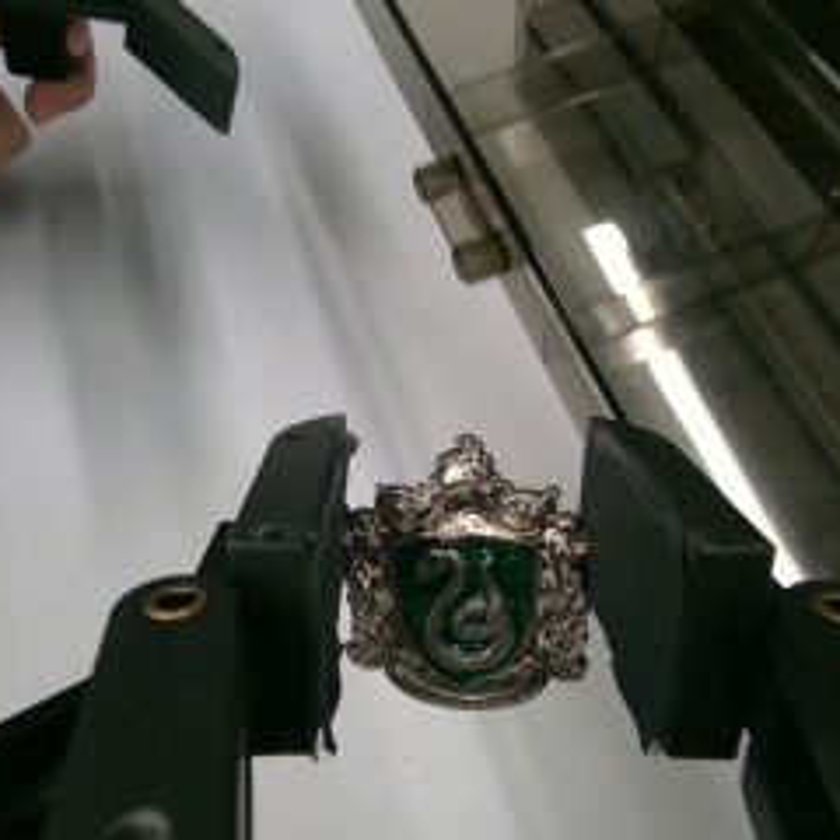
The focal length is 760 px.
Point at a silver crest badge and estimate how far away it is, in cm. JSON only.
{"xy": [467, 603], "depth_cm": 8.4}
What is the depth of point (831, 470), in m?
0.224
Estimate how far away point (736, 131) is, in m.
0.275
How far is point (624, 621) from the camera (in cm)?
8.3
